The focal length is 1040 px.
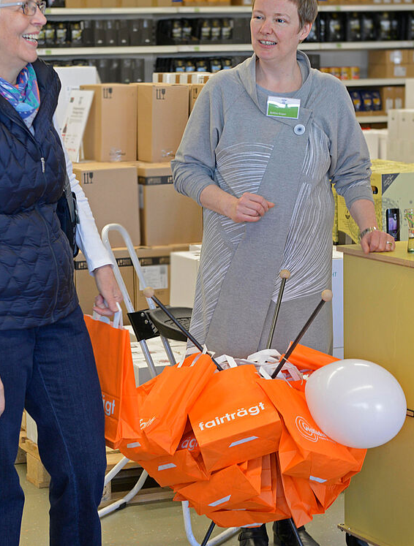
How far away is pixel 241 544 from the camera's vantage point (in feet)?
10.1

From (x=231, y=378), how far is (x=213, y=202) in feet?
1.75

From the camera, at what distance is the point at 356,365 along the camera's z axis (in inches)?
101

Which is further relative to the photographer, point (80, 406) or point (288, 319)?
point (288, 319)

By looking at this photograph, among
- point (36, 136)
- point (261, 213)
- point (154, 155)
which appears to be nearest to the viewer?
point (36, 136)

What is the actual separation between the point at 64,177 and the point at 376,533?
1.36 meters

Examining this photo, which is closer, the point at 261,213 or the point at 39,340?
the point at 39,340

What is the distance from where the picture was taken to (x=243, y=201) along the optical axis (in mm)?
2727

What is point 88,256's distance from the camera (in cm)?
250

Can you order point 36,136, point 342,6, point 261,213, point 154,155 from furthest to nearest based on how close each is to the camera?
point 342,6 → point 154,155 → point 261,213 → point 36,136

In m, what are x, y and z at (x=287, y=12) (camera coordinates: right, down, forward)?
(0.21, -0.69, 2.78)

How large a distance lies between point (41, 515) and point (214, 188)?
4.47 feet

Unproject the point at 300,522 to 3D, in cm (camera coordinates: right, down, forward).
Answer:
(24, 64, 265)

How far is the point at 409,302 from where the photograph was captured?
8.90ft

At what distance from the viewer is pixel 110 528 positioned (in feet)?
11.2

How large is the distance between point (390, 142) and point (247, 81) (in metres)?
3.85

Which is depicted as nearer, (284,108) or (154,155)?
(284,108)

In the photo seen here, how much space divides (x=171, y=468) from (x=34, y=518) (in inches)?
43.2

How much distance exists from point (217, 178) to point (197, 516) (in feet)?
4.04

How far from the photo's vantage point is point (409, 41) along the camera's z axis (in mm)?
9027

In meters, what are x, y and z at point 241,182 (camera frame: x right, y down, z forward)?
(0.09, -0.25, 2.87)

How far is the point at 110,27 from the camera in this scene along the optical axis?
7.98 metres

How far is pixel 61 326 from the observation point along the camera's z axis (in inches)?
91.5
